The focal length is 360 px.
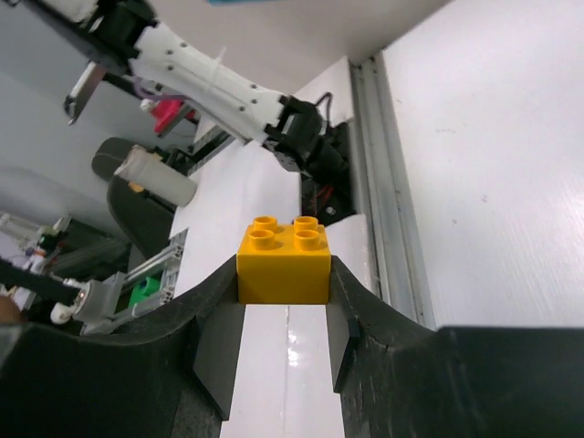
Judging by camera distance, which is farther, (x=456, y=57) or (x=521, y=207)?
(x=456, y=57)

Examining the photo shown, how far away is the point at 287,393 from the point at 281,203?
0.32 m

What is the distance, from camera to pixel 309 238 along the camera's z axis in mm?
132

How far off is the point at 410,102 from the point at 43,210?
2.87 metres

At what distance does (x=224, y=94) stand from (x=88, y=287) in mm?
728

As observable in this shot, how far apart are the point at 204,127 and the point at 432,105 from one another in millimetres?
848

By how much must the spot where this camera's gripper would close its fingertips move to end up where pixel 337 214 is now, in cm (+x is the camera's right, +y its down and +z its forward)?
(6.1, -2.1, 38.9)

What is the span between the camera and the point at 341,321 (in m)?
0.09

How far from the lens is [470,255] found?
379 millimetres

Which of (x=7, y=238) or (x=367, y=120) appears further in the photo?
(x=7, y=238)

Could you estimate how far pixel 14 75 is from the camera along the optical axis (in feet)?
6.78

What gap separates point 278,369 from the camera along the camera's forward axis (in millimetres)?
491

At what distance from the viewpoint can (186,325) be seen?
0.08 meters

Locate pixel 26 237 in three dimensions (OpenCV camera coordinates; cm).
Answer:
(-184.8, 14.4, 239.4)

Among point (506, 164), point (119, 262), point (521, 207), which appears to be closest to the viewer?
point (521, 207)

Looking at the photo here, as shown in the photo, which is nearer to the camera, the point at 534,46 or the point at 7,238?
the point at 534,46

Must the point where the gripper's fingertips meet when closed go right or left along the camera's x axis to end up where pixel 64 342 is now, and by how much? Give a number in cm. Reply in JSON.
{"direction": "left", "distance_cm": 2.0}

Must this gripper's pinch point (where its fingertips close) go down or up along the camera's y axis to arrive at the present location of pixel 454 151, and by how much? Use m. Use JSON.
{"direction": "up", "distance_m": 0.102}

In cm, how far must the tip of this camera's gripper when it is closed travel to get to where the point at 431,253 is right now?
30.7

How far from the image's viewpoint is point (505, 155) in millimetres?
403

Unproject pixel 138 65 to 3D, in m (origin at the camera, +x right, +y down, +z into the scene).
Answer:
(-0.201, -0.187, 0.440)

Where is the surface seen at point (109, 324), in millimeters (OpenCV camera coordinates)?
(-493, 280, 921)

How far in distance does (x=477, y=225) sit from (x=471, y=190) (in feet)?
0.16

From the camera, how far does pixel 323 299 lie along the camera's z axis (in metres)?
0.13

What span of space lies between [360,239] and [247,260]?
0.37 metres

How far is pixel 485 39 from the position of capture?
1.645ft

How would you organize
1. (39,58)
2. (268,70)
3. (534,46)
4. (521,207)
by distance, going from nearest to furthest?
(521,207)
(534,46)
(268,70)
(39,58)
